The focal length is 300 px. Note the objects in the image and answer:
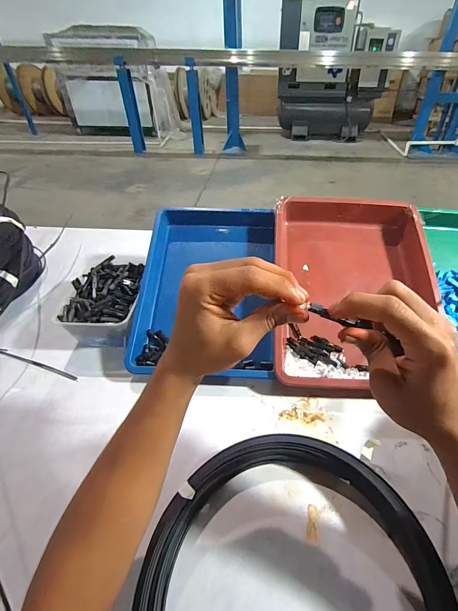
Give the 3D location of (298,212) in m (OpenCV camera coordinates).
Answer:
(0.137, -0.180, 0.573)

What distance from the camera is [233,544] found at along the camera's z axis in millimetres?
326

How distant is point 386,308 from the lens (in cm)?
19.1

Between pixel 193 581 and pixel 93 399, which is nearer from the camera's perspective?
pixel 193 581

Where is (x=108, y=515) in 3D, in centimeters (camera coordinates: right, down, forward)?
(-9.3, 16.6, 25.2)

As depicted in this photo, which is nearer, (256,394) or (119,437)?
(119,437)

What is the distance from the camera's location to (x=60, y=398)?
475mm

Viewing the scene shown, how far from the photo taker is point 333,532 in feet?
1.069

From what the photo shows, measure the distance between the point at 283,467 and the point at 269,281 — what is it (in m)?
0.284

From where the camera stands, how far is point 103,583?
250 mm

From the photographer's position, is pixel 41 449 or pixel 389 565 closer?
pixel 389 565

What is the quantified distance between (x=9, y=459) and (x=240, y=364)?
0.316 meters

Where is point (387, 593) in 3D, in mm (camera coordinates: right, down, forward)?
(156, 280, 286)

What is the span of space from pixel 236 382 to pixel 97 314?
245mm

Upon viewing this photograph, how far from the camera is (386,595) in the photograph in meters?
0.284

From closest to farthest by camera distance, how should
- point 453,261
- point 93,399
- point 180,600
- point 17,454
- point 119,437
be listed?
1. point 119,437
2. point 180,600
3. point 17,454
4. point 93,399
5. point 453,261

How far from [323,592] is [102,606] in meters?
0.201

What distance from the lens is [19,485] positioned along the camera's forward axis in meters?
0.385

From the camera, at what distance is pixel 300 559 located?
1.021 feet

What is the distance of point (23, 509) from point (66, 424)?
0.103 meters

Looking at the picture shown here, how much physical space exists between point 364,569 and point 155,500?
227mm

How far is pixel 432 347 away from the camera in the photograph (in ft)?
0.604

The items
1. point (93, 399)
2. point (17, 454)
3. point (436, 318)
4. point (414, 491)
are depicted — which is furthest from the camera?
point (93, 399)
